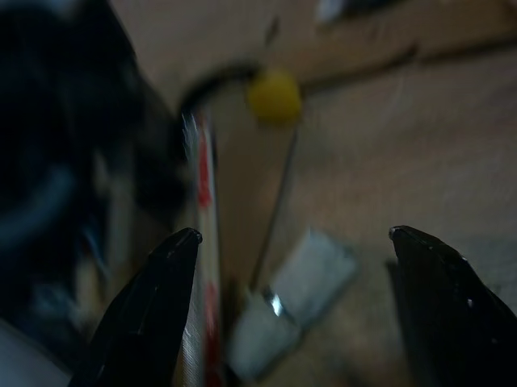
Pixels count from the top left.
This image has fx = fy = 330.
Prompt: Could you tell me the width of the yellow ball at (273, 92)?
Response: roughly 3.0 cm

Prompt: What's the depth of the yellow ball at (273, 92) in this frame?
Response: roughly 18.2 cm

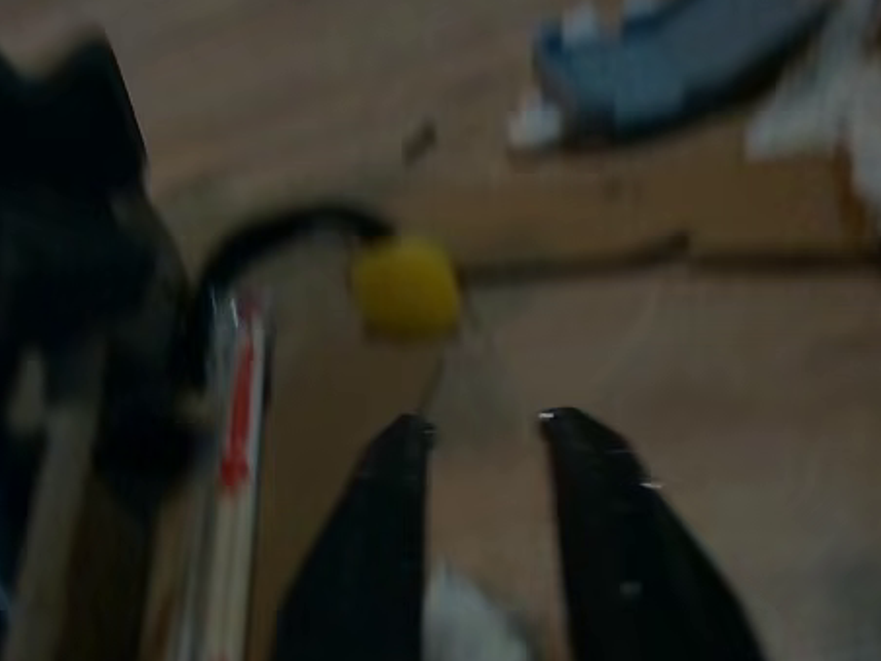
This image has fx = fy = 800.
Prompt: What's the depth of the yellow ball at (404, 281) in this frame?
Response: roughly 21.9 cm

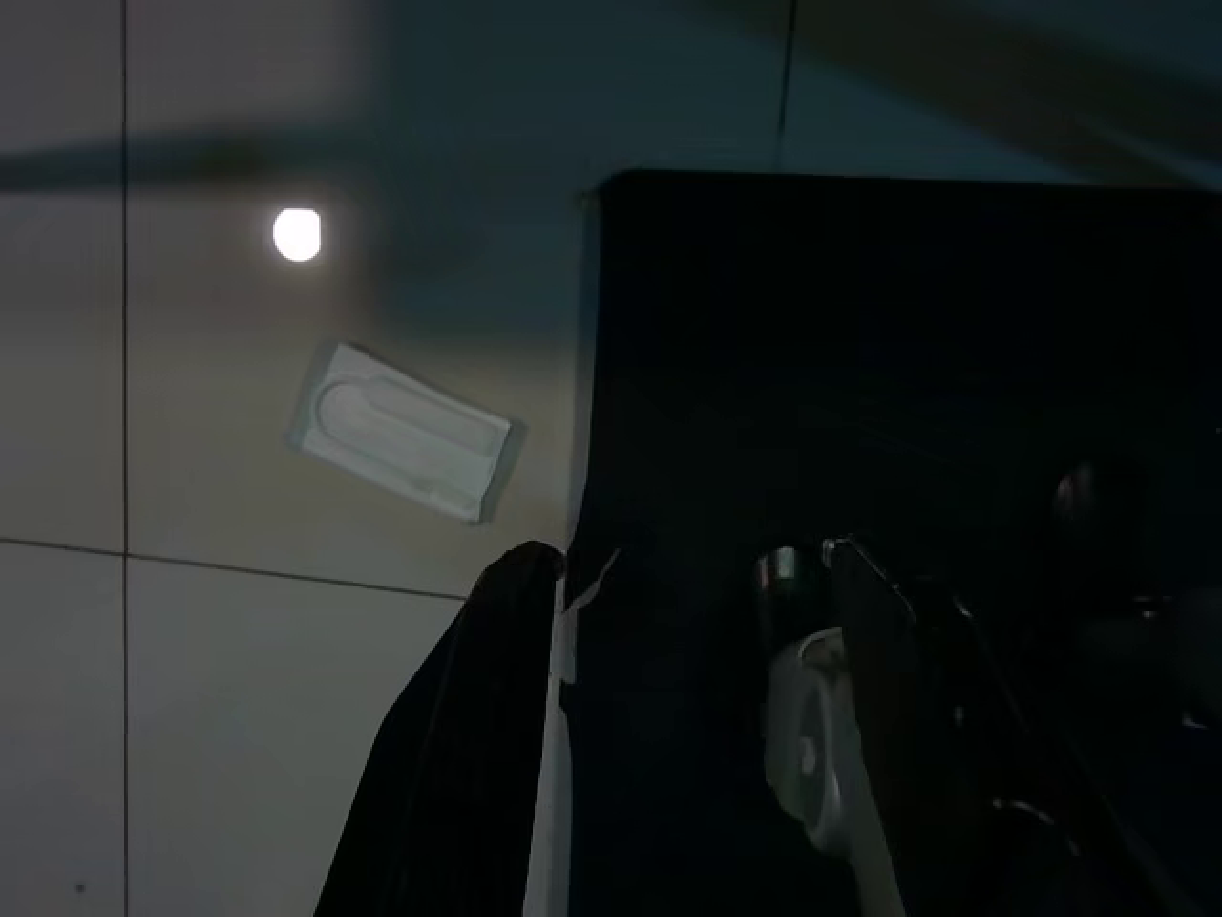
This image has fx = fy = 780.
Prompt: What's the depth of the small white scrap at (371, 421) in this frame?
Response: roughly 69.2 cm

